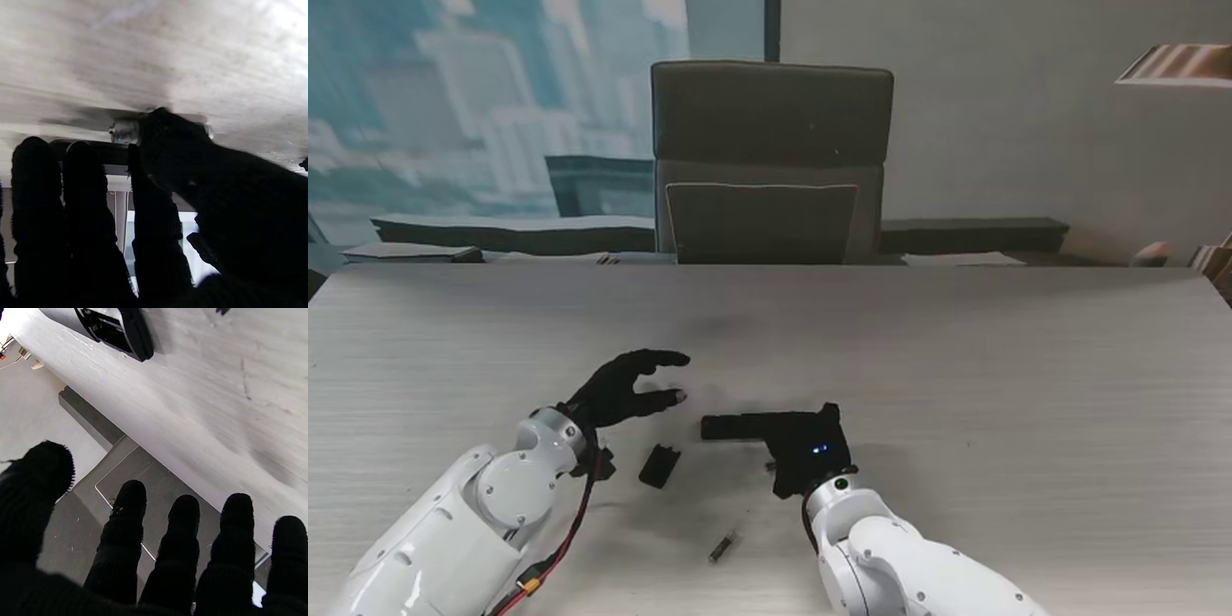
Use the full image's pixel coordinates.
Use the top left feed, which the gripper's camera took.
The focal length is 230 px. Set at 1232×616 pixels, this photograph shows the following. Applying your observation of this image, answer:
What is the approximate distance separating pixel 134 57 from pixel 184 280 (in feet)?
0.28

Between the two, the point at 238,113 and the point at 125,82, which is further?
the point at 238,113

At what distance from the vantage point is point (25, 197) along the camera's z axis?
82 mm

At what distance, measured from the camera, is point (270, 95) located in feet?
0.28

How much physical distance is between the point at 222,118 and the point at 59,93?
6.6 centimetres

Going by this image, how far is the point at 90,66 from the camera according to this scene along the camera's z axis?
0.195 feet

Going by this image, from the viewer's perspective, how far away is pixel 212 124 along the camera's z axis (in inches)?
4.35

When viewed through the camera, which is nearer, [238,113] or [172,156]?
[172,156]

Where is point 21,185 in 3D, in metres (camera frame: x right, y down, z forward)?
(-0.051, 0.012, 0.083)

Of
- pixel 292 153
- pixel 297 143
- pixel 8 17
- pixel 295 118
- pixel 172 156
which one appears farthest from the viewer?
pixel 292 153

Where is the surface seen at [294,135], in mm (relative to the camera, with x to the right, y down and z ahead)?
(70, -9, 135)

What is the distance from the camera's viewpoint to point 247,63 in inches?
2.58

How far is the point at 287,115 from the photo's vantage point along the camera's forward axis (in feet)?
0.35

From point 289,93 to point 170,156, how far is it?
48 mm

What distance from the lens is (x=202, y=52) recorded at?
5.9cm

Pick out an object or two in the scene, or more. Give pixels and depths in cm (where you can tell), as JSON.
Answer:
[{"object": "dark remote", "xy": [97, 151]}, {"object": "silvery battery", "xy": [123, 129], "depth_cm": 9.2}]

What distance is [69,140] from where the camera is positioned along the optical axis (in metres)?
0.12

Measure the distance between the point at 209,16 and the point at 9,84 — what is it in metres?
0.06
